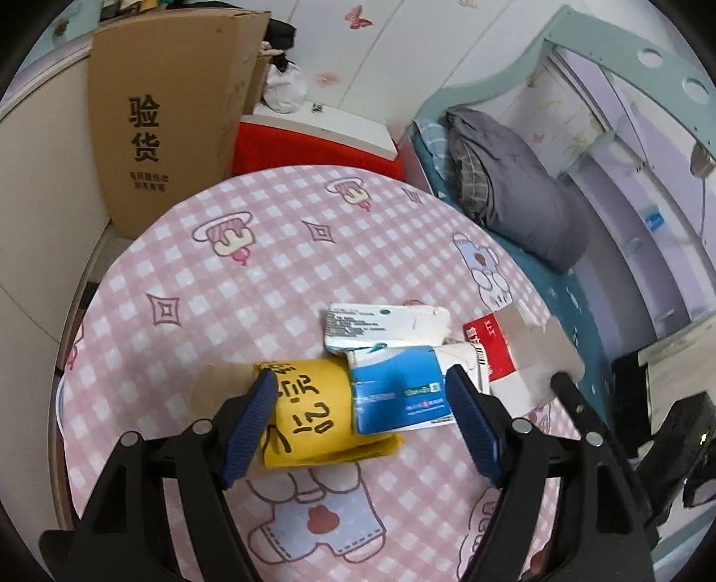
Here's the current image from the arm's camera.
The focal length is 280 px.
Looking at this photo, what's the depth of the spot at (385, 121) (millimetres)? Approximately 1205 mm.
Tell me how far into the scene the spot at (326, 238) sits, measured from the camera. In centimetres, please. Approximately 23.3 cm.
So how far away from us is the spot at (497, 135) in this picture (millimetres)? Approximately 1010 mm.
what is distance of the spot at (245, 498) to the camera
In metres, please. Approximately 0.115 m.
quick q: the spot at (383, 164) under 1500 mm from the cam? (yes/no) Yes.
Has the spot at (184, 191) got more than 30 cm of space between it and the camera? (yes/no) Yes.
